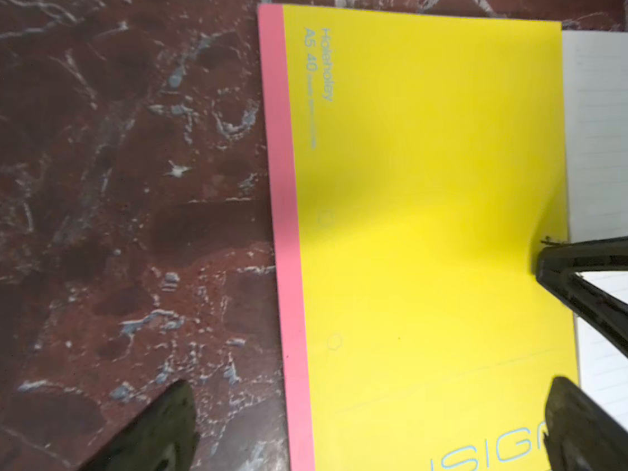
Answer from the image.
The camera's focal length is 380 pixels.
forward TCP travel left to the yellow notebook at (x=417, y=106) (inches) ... 4.2
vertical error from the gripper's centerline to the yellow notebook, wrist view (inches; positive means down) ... -1.5
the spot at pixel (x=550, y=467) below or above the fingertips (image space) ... below
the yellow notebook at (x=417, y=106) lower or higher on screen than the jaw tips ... higher
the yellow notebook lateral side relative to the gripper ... right
